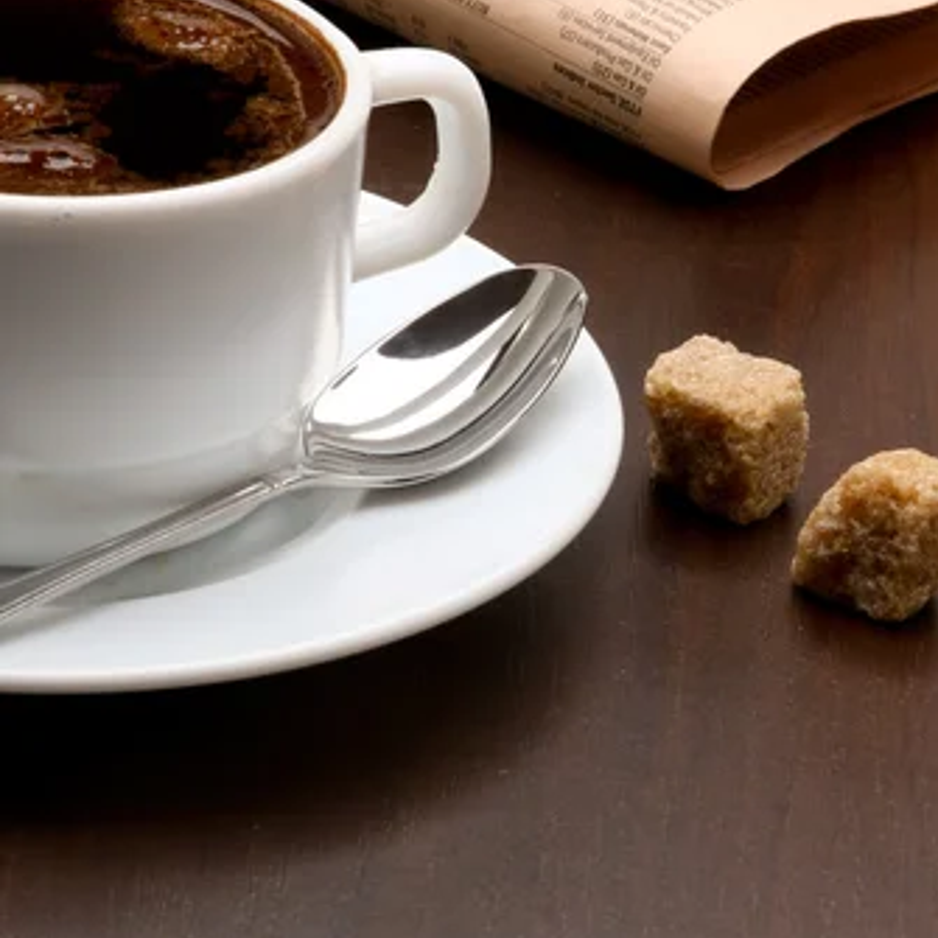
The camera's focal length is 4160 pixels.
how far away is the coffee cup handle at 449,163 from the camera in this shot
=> Roughly 0.444 m.
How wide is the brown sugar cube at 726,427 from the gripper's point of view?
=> Roughly 0.018 m.
